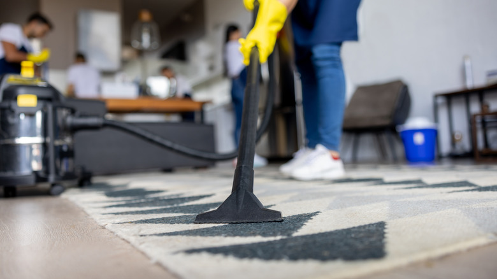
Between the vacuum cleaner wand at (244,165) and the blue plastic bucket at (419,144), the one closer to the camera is the vacuum cleaner wand.
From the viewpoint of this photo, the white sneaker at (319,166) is two hundred forty-one centimetres away.
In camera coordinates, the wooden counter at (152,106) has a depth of four hundred seventy-three centimetres.
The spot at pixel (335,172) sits two hundred forty-six centimetres from the camera.
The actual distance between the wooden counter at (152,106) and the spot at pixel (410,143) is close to two hundred twenty-five centimetres.
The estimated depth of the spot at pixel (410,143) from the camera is three hundred ninety-six centimetres.
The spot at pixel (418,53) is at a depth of four hundred seventy-three centimetres.
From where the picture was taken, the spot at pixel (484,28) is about four hundred eighteen centimetres away.
